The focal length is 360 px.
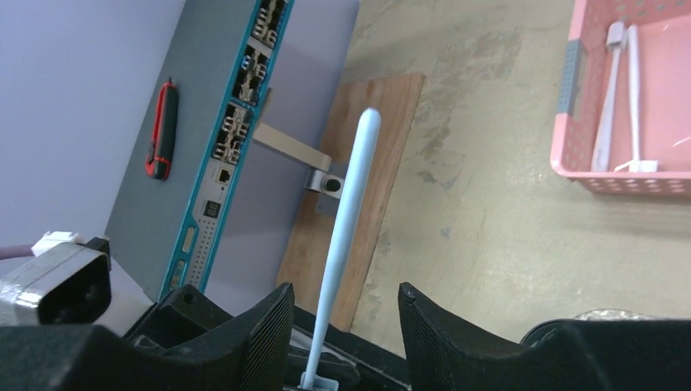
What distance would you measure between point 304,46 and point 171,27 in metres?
0.26

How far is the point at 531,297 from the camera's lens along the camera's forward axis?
1.279ft

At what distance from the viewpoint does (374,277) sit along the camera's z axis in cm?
56.1

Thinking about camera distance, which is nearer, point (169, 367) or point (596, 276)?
point (169, 367)

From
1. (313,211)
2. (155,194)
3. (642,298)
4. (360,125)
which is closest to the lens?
(360,125)

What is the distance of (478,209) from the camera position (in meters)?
0.47

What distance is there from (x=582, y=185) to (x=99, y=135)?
647 mm

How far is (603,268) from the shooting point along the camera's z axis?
1.147ft

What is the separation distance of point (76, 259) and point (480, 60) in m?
0.54

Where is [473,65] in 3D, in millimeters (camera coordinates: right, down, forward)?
(193, -195, 538)

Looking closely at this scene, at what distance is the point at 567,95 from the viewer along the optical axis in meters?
0.34

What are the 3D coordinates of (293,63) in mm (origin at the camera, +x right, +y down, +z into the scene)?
(-105, -267, 733)

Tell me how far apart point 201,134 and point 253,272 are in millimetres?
401

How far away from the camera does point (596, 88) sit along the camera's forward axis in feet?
1.25

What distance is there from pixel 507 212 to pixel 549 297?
4.29 inches

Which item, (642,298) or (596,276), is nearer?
(642,298)

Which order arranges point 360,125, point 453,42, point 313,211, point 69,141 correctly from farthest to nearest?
point 313,211 > point 453,42 > point 69,141 > point 360,125

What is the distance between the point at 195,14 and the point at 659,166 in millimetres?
601

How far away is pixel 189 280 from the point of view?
1.164ft

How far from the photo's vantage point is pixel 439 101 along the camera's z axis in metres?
0.56

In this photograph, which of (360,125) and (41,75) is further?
(41,75)

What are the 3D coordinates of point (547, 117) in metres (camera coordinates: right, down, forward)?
(0.247, -0.096, 0.435)

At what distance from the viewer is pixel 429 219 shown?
516mm
